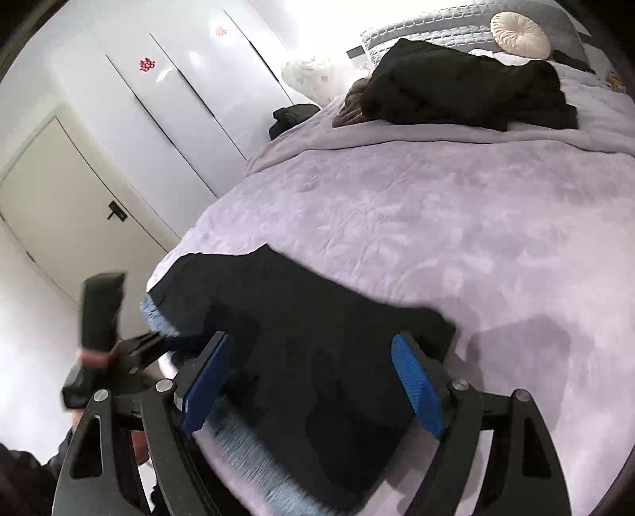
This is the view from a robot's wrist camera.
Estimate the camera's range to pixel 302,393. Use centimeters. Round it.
19 centimeters
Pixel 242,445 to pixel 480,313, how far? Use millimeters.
232 millimeters
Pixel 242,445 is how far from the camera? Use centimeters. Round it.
17 centimeters
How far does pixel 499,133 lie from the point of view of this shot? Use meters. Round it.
0.26 meters
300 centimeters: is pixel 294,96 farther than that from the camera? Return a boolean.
false
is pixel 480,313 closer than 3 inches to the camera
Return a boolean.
false
